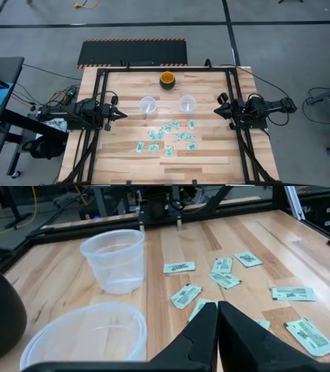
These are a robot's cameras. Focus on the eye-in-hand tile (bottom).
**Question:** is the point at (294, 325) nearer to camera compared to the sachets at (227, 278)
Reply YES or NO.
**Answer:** YES

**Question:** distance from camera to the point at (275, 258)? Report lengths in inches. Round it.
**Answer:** About 19 in

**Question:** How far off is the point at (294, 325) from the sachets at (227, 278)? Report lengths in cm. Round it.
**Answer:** About 15 cm

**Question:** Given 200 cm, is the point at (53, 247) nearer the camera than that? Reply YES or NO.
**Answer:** YES

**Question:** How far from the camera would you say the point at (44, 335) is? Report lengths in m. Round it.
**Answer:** About 0.26 m

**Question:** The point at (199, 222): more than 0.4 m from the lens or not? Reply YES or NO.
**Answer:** YES

